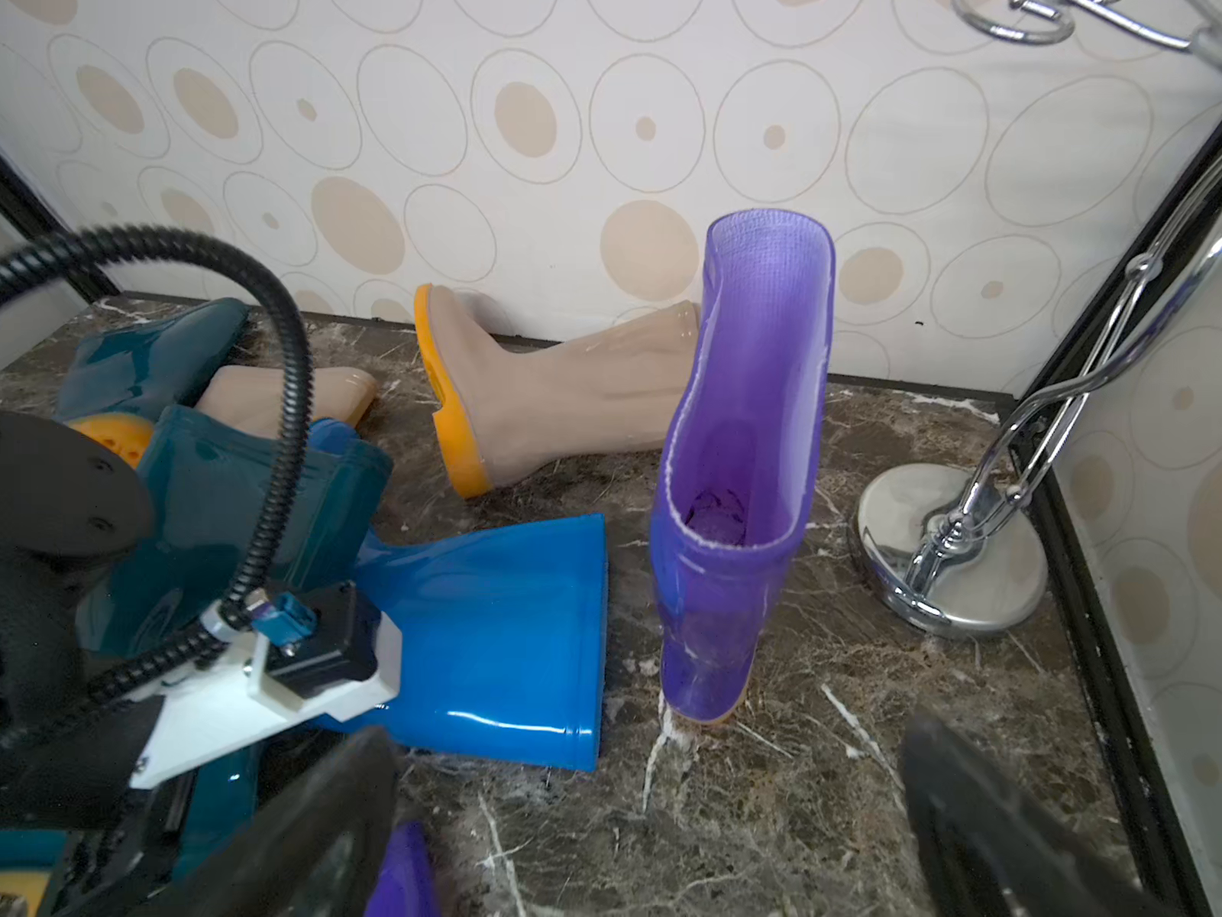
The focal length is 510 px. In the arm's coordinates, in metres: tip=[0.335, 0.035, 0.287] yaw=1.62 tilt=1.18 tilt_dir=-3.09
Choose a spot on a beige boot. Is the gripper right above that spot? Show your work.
Beige boot: at (585, 396)
Spot straight below the gripper: (657, 877)
Gap right in the image: about -0.064 m
Gap up in the image: about 0.329 m
Image right, in the arm's axes = (cos(yaw), sin(yaw)) = (cos(1.62), sin(1.62)) = (-0.049, 0.999)
Image up, in the arm's axes = (-sin(yaw), cos(yaw)) = (-0.999, -0.049)
Move = gap right * image right + gap up * image up = -0.064 * (-0.049, 0.999) + 0.329 * (-0.999, -0.049) = (-0.326, -0.080) m
New position = tip + move = (0.335, 0.035) + (-0.326, -0.080) = (0.009, -0.045) m
Length of the move = sqrt((-0.326)^2 + (-0.080)^2) = 0.336 m
Lined up (within 0.02 m)? 0.336 >= 0.02, so no
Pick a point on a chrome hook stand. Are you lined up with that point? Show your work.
Chrome hook stand: at (947, 542)
Spot straight below the gripper: (657, 877)
Gap right in the image: about 0.231 m
Gap up in the image: about 0.196 m
Image right, in the arm's axes = (cos(yaw), sin(yaw)) = (cos(1.62), sin(1.62)) = (-0.049, 0.999)
Image up, in the arm's axes = (-sin(yaw), cos(yaw)) = (-0.999, -0.049)
Move = gap right * image right + gap up * image up = 0.231 * (-0.049, 0.999) + 0.196 * (-0.999, -0.049) = (-0.207, 0.221) m
New position = tip + move = (0.335, 0.035) + (-0.207, 0.221) = (0.128, 0.256) m
Length of the move = sqrt((-0.207)^2 + 0.221^2) = 0.303 m
Lined up (within 0.02 m)? 0.303 >= 0.02, so no
